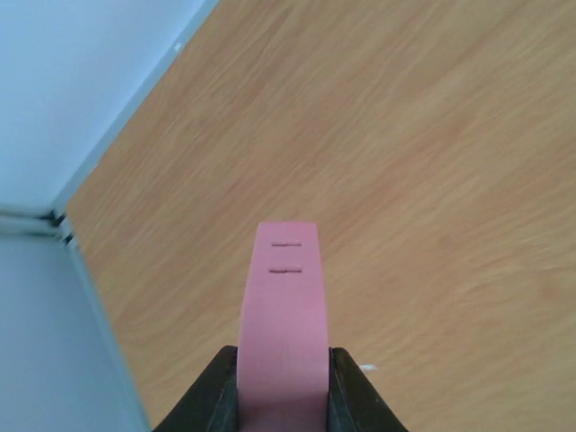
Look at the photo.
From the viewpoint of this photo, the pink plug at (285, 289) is 8.7 cm away.
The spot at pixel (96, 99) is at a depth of 39.9 cm.
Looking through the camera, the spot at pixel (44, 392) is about 36.6 cm away.
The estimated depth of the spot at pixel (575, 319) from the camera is 20.3 cm.
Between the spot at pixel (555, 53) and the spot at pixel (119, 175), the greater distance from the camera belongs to the spot at pixel (119, 175).
